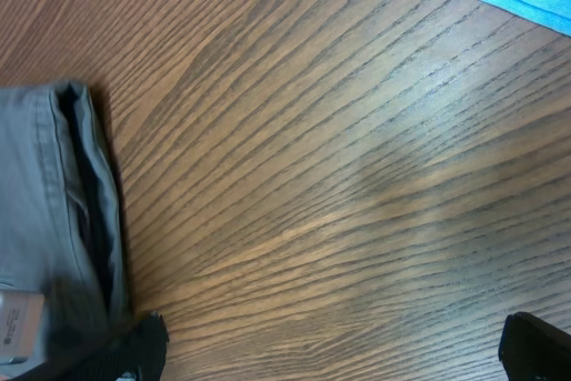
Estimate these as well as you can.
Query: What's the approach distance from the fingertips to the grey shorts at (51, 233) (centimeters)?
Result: I'd say 16.4 cm.
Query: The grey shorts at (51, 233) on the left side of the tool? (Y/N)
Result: Y
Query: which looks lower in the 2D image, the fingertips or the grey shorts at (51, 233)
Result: The fingertips are lower in the 2D image.
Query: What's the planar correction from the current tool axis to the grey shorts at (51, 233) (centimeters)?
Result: Go 21.7 cm left and 6.7 cm down.
